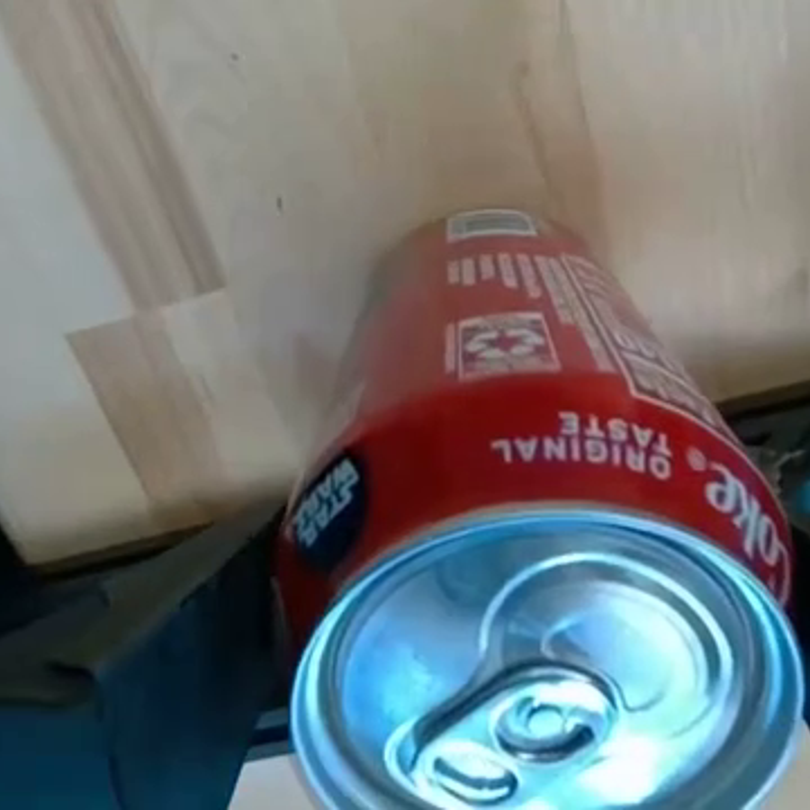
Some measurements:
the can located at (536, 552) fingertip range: 3.6 centimetres
